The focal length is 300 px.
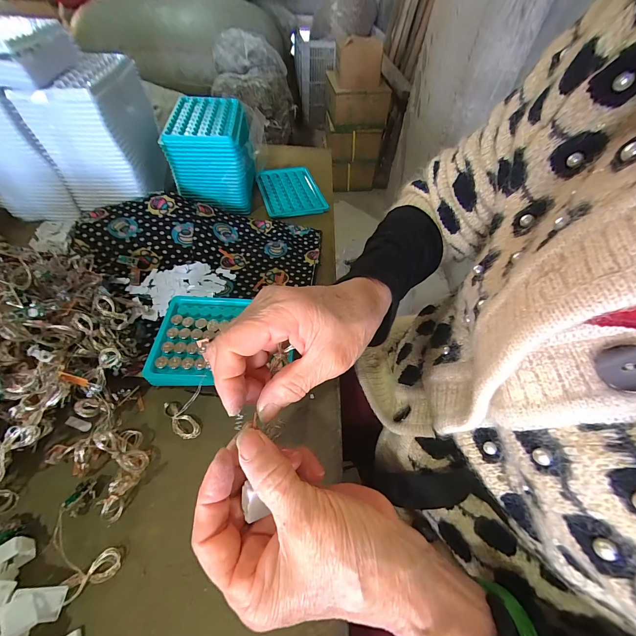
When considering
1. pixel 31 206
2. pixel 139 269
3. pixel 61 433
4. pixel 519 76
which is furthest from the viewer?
pixel 519 76

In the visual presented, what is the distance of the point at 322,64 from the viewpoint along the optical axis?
2.262m

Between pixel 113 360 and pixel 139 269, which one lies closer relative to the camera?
pixel 113 360

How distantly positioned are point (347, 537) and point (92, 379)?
250 mm

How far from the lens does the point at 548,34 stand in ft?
2.994

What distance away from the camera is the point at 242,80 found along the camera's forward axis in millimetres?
1420

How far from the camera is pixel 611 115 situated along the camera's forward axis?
161 millimetres

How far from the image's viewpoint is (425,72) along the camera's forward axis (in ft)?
4.133

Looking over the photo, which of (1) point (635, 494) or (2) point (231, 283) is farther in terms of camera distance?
(2) point (231, 283)

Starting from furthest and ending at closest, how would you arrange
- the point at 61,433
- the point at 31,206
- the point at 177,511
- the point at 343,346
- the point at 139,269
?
the point at 31,206 > the point at 139,269 > the point at 61,433 > the point at 177,511 > the point at 343,346

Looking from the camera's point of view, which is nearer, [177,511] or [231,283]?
[177,511]

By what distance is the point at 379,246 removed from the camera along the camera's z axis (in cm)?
26.3

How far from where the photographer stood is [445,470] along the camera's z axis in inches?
10.21

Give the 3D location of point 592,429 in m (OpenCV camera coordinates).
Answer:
(0.122, 0.050, 0.132)

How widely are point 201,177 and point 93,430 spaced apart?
1.086ft

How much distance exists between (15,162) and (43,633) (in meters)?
0.455

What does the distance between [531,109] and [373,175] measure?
1.817m

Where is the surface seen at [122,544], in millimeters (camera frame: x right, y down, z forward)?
(-140, 163, 214)

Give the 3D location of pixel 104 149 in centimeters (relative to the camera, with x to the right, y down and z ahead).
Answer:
(-24.9, -19.6, 34.7)

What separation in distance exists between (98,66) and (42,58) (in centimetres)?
5.6

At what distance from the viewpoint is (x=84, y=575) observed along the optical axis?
0.200m

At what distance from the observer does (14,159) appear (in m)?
0.350

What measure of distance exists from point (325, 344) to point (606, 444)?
136 mm
